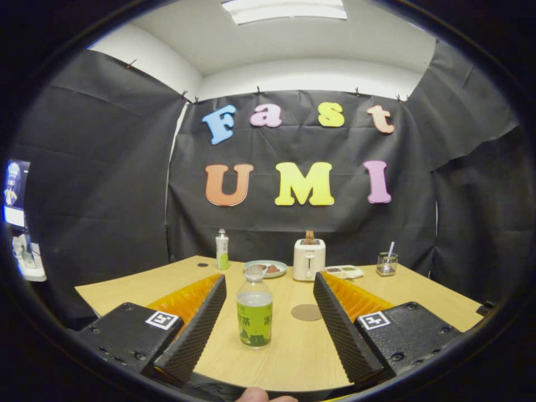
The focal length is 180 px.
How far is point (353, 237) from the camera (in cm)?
90.2
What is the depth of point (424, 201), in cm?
83.6
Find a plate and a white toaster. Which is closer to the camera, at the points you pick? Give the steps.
Plate: at (266, 263), depth ≈ 82.6 cm
White toaster: at (309, 253), depth ≈ 60.9 cm
Compare the depths: 60.9 < 82.6
Closer: white toaster
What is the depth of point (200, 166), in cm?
106.7
